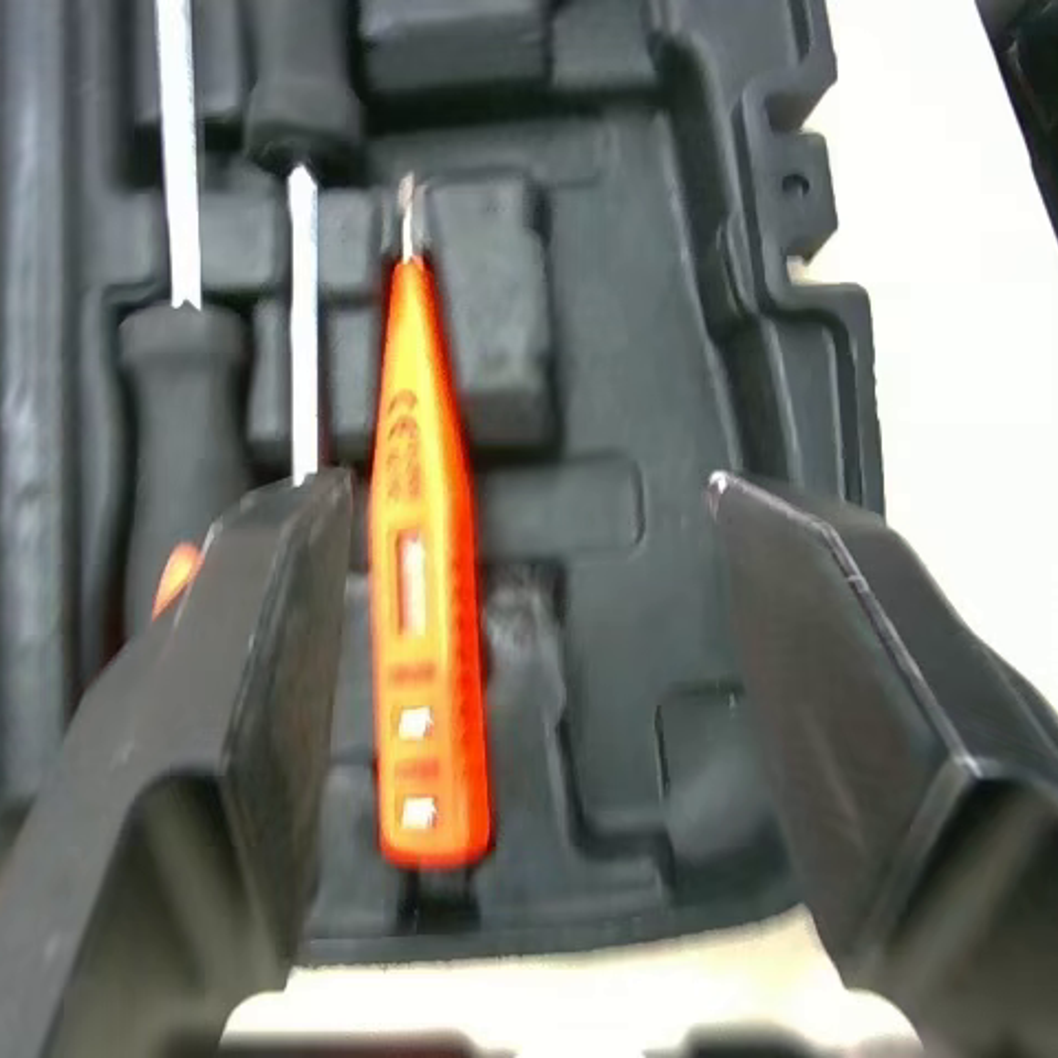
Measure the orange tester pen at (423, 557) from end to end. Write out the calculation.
Physical span ≈ 12.8 cm
Opposite edges: (407, 177), (437, 869)
Span in the image = √((437 − 407)² + (869 − 177)²) = 693 px
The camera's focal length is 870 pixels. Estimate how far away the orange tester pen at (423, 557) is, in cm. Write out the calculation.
Depth = focal length × physical span / span in the image = 870 × 12.8 / 693 = 16.1 cm
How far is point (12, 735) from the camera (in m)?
0.147
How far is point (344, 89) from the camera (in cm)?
16.8
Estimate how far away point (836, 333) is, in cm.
15.4
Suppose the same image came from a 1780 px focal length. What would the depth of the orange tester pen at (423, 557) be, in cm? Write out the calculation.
Depth = focal length × physical span / span in the image = 1780 × 12.8 / 693 = 32.9 cm
